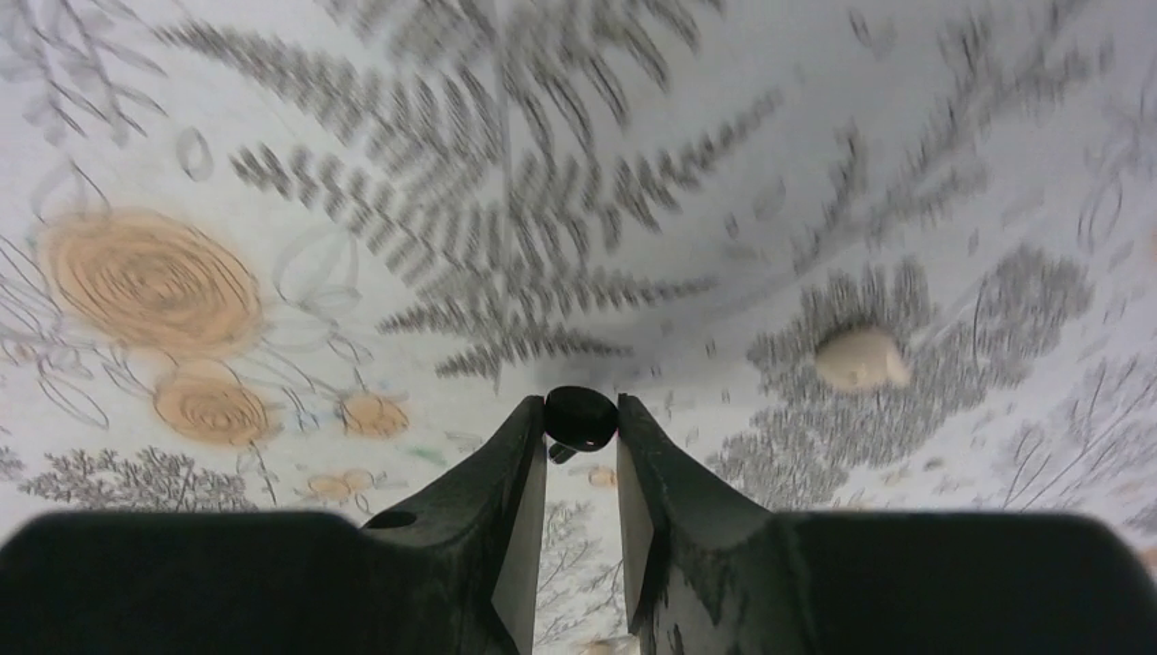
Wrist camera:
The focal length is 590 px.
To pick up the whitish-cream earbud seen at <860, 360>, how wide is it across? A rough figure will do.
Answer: Somewhere near 2 centimeters.
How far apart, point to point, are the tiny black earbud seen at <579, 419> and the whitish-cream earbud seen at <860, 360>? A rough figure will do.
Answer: That's roughly 7 centimeters.
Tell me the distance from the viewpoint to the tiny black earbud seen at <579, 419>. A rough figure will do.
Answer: Close to 15 centimeters.
